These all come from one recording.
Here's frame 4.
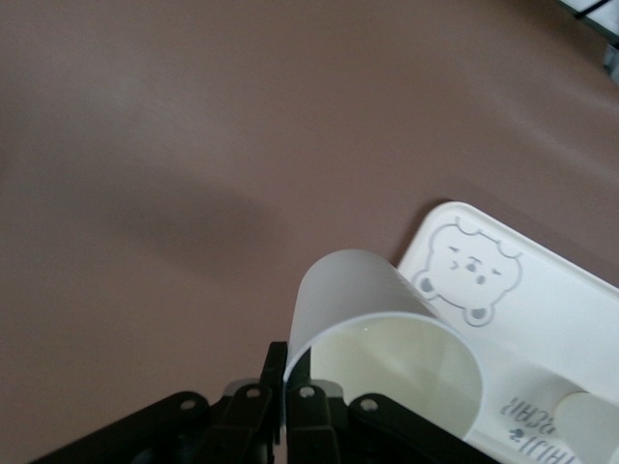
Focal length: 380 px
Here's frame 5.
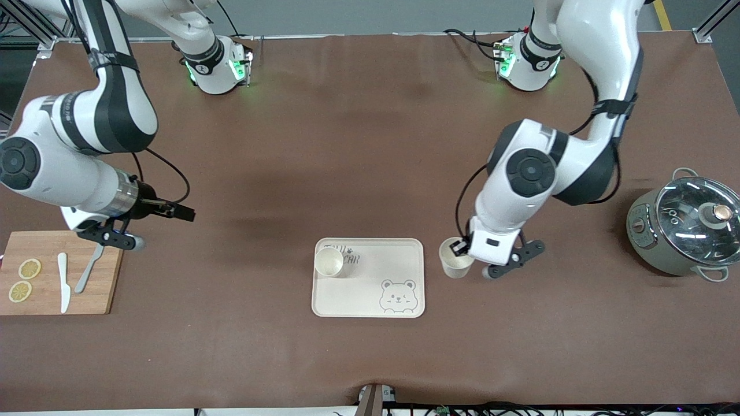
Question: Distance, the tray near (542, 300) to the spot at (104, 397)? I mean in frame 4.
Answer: around 45.8 centimetres

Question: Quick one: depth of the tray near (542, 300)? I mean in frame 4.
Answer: around 38.2 centimetres

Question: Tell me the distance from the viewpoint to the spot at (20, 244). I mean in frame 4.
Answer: around 36.0 centimetres

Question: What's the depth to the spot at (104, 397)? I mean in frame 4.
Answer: around 37.9 centimetres

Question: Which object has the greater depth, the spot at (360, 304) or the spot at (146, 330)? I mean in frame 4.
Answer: the spot at (146, 330)

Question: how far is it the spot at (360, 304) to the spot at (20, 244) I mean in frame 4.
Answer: around 37.7 centimetres

